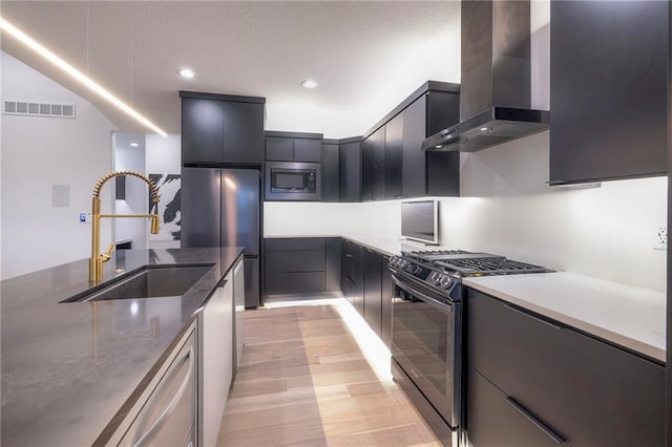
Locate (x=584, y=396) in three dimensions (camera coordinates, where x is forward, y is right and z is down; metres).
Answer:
(0.94, 0.80, 0.56)

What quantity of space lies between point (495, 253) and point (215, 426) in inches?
79.7

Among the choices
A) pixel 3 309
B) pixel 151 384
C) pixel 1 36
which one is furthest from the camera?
pixel 1 36

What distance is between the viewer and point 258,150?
3.89 metres

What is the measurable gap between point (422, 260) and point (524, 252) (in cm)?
64

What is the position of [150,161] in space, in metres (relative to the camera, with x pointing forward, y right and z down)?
(5.61, -3.57, -1.20)

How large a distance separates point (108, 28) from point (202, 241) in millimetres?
2235

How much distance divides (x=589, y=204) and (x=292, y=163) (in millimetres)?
3392

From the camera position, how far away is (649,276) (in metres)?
1.23

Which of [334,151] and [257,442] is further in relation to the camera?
[334,151]

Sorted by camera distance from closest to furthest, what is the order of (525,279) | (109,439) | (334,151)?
(109,439), (525,279), (334,151)

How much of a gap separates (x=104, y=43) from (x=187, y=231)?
6.53 feet

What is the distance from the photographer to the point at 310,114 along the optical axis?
14.9ft

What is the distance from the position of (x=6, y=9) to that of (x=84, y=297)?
2634 mm

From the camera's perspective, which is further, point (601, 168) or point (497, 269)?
point (497, 269)

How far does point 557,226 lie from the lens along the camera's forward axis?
164 centimetres

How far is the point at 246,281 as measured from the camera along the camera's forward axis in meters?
3.80

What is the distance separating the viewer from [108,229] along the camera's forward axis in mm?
4570

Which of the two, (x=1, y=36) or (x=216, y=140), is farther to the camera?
(x=216, y=140)

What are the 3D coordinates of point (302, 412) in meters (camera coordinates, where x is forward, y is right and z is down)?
(1.85, -0.21, 1.21)

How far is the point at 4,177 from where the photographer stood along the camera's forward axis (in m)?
4.09

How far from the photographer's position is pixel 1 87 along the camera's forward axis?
411 centimetres

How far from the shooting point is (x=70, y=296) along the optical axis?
1.08 metres
